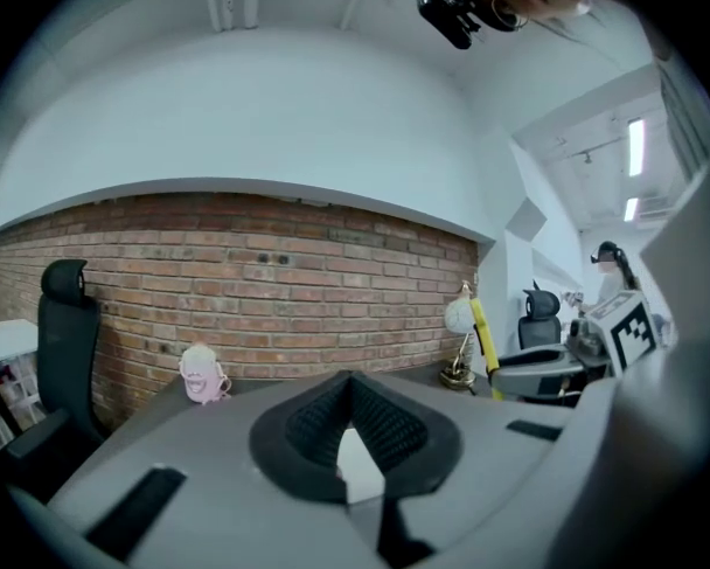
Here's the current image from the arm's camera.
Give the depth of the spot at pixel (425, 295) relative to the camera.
Approximately 0.807 m.
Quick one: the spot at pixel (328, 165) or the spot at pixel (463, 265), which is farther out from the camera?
The spot at pixel (463, 265).
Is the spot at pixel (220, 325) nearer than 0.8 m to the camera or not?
Yes.
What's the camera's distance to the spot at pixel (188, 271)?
Approximately 0.480 m.
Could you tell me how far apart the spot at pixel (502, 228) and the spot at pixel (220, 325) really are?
Approximately 1.389 m.
